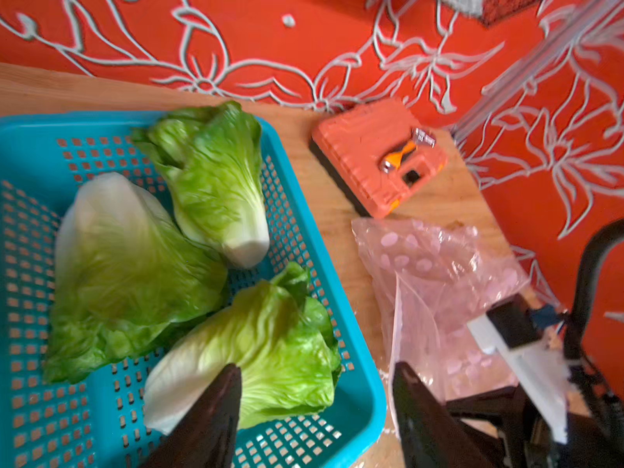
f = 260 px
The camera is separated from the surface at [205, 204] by 9.4 inches.
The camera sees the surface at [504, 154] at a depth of 26.6 inches.
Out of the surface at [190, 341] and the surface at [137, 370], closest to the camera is the surface at [190, 341].
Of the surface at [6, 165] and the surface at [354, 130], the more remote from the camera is the surface at [354, 130].
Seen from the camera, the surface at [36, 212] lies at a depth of 9.5 inches.
